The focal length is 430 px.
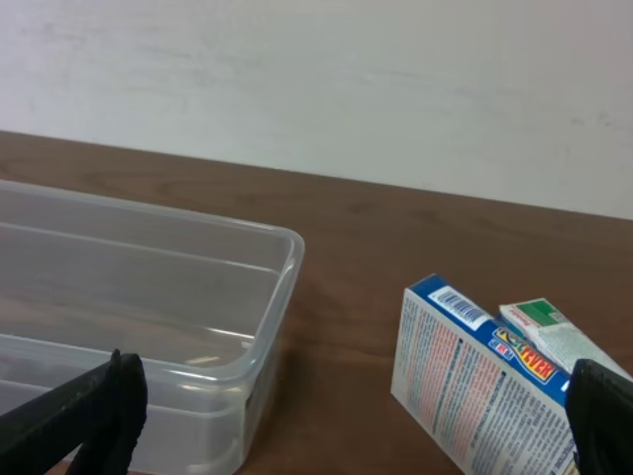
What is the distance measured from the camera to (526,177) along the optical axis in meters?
0.569

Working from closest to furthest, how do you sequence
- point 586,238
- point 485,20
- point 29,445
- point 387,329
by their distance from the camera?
point 29,445 → point 387,329 → point 485,20 → point 586,238

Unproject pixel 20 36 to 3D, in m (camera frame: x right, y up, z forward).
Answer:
(-0.376, 0.257, 0.577)

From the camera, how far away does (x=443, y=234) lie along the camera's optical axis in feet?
1.625

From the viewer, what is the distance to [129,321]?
331 mm

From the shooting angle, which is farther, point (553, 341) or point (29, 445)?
point (553, 341)

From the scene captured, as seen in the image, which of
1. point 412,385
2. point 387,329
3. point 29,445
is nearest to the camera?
point 29,445

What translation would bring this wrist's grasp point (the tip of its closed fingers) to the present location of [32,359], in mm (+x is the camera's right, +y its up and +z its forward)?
(-130, -18, 100)

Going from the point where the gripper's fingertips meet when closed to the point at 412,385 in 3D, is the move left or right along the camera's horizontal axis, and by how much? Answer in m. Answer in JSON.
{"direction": "right", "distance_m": 0.052}

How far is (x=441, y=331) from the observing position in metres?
0.225

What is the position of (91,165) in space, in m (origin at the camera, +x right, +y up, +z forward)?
(-0.287, 0.092, 0.574)

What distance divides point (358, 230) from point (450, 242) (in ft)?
0.352

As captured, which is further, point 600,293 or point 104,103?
point 104,103

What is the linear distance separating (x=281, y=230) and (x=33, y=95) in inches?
20.76

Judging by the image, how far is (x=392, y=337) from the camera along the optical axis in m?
0.343

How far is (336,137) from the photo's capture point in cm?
58.2

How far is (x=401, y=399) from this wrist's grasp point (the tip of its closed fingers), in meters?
0.209

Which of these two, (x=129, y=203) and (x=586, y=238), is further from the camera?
(x=586, y=238)

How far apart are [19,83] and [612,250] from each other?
0.806 meters

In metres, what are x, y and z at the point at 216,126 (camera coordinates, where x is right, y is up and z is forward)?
(-0.134, 0.152, 0.598)

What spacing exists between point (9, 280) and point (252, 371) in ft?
0.800

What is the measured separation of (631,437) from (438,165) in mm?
540

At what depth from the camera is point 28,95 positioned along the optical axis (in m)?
0.616

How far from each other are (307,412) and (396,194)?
1.195 ft

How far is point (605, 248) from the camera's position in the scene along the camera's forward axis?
50.1 centimetres

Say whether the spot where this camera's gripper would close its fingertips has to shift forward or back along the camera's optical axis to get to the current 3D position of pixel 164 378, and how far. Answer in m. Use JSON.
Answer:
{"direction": "forward", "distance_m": 0.089}

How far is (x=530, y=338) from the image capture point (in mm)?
314
